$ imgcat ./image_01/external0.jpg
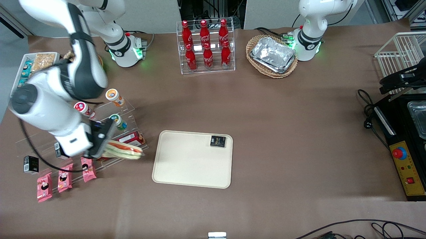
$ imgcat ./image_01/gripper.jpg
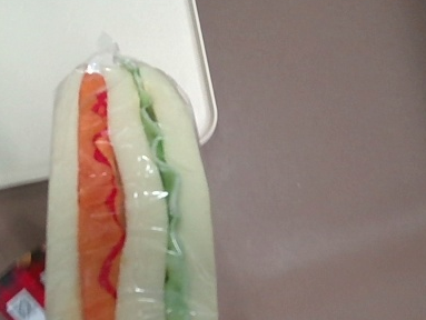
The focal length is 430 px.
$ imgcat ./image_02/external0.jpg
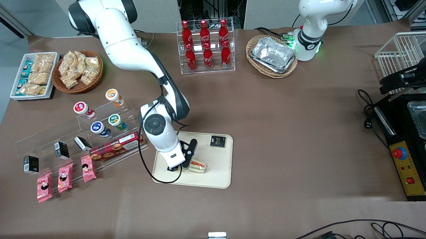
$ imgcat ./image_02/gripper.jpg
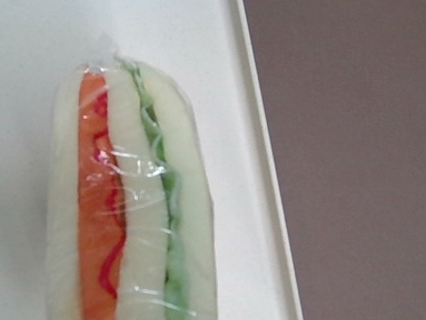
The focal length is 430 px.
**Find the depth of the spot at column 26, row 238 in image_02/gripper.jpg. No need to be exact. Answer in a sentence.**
In camera coordinates, the spot at column 26, row 238 in image_02/gripper.jpg has a depth of 218 millimeters.

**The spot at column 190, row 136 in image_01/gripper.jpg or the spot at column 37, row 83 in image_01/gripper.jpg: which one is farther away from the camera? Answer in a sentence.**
Between the spot at column 190, row 136 in image_01/gripper.jpg and the spot at column 37, row 83 in image_01/gripper.jpg, the greater distance from the camera belongs to the spot at column 37, row 83 in image_01/gripper.jpg.

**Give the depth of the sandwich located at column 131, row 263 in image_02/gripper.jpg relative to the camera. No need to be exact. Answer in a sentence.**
The camera sees the sandwich located at column 131, row 263 in image_02/gripper.jpg at a depth of 103 millimeters.

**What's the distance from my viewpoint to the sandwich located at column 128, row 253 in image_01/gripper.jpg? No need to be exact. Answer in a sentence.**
Measured from the camera, the sandwich located at column 128, row 253 in image_01/gripper.jpg is 104 millimeters away.

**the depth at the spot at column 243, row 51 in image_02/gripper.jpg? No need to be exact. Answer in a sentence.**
Relative to the camera, the spot at column 243, row 51 in image_02/gripper.jpg sits at a depth of 250 millimeters.

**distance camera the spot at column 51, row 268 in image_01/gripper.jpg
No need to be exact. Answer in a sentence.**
Seen from the camera, the spot at column 51, row 268 in image_01/gripper.jpg lies at a depth of 105 millimeters.

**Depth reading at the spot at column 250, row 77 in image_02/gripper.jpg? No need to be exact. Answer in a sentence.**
Looking through the camera, the spot at column 250, row 77 in image_02/gripper.jpg is about 248 millimeters away.

